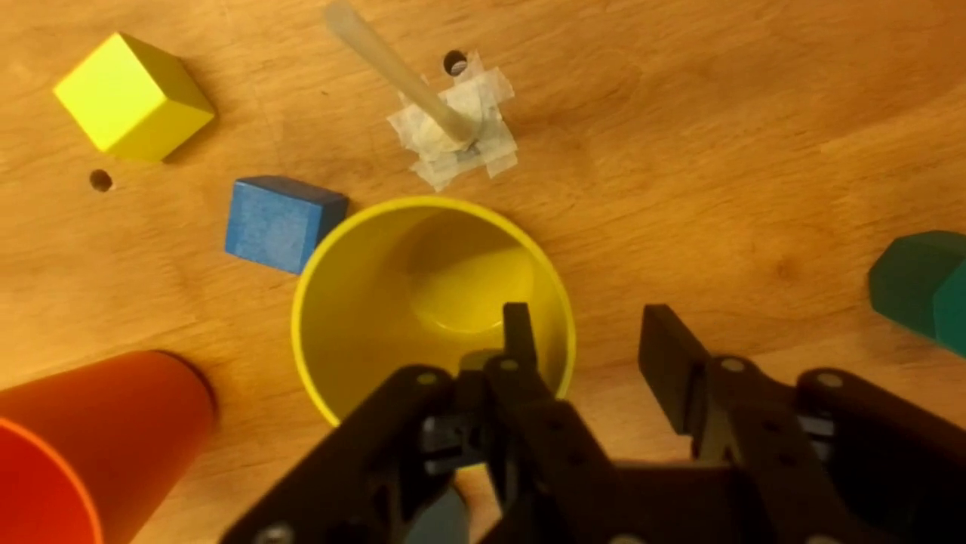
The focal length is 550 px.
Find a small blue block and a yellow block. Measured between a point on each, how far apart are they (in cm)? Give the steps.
Small blue block: pixel (278, 222), depth ~ 20.3 cm
Yellow block: pixel (133, 98), depth ~ 19.8 cm
Gap across the image ~ 6.7 cm
Depth gap = 20.3 - 19.8 = 0.5 cm
Straight-line distance = sqrt(gap across the image**2 + depth gap**2) = sqrt(6.7**2 + 0.5**2) = 6.7 cm
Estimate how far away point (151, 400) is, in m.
0.22
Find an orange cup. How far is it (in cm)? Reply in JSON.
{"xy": [121, 431], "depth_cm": 19.5}
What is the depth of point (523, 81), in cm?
21.2
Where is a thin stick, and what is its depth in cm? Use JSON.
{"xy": [401, 75], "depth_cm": 15.2}
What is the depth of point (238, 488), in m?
0.27
